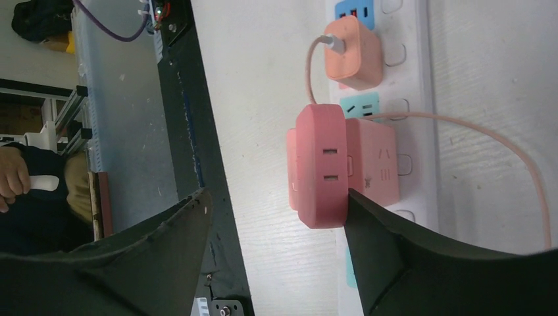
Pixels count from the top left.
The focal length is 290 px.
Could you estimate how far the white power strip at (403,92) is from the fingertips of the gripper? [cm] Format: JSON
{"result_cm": 12.9}

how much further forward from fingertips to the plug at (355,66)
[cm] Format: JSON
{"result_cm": 8.6}

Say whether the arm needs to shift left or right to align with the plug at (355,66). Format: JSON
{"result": "right"}

